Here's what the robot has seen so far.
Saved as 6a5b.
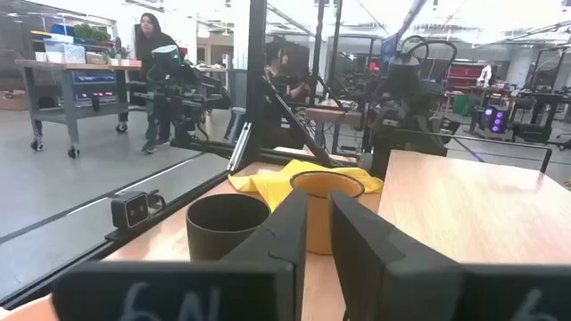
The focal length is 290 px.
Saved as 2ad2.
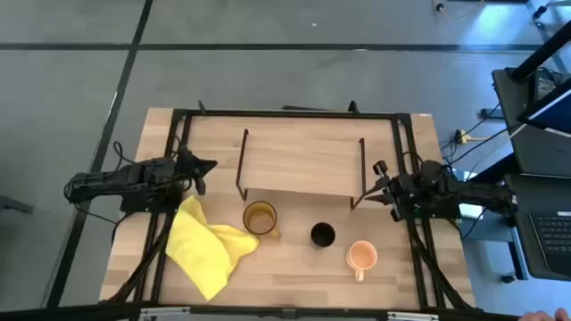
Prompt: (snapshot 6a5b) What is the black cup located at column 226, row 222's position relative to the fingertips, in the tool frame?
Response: Left by 69 mm, down by 107 mm, forward by 160 mm.

